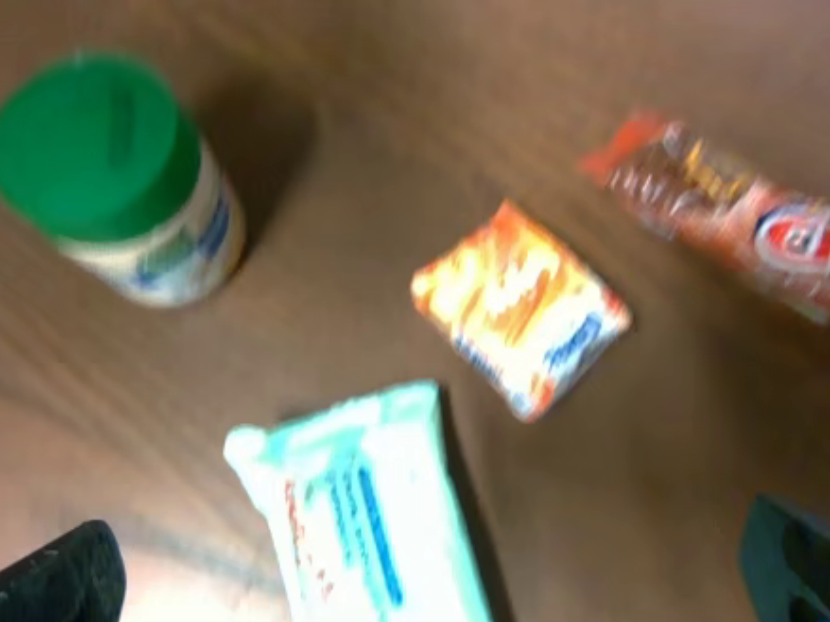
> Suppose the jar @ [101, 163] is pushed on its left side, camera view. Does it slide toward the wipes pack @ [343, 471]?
yes
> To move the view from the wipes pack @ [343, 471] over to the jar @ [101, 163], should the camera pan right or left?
left
